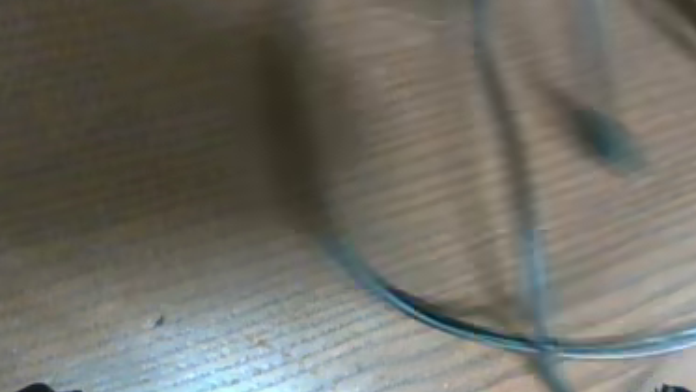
how far is it the surface at (x=598, y=282) to the surface at (x=515, y=86)
Measure in mm. Answer: 75 millimetres
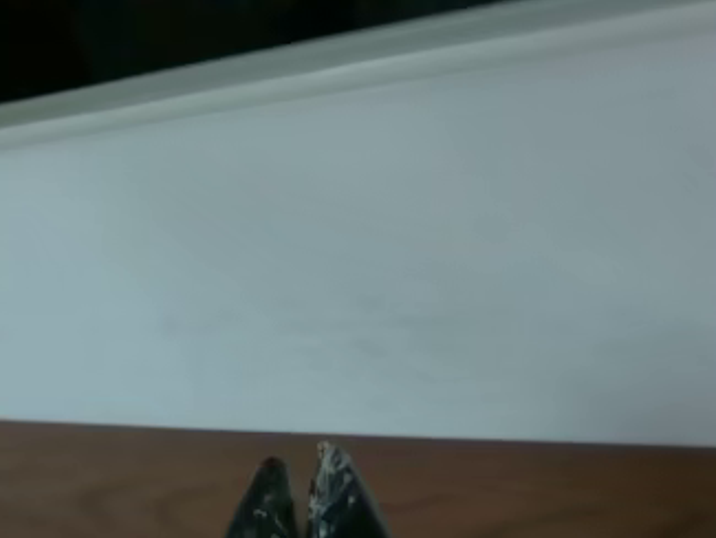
how far is it the surface at (x=441, y=223) to the surface at (x=228, y=470)
Measure in mm. Answer: 348 millimetres
